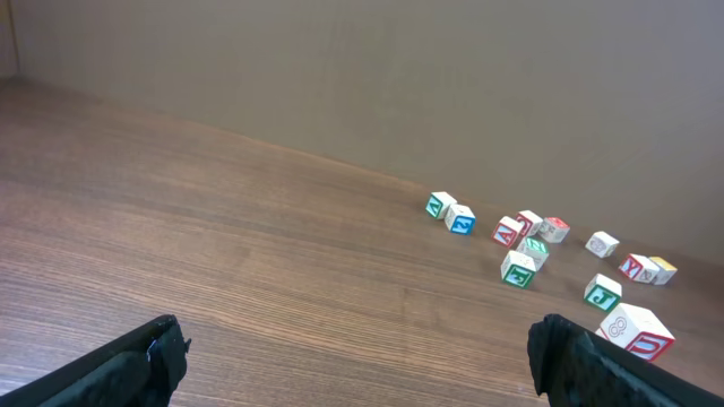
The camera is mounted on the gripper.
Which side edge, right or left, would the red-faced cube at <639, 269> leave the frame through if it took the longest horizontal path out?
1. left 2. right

1

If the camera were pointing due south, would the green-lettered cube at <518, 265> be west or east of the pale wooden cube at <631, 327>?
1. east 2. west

1

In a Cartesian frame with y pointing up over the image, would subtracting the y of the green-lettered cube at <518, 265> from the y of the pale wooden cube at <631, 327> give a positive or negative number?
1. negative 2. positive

1

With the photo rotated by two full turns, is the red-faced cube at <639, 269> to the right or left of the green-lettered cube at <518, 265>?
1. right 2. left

1

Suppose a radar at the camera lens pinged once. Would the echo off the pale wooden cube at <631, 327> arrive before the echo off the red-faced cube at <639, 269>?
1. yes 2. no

1

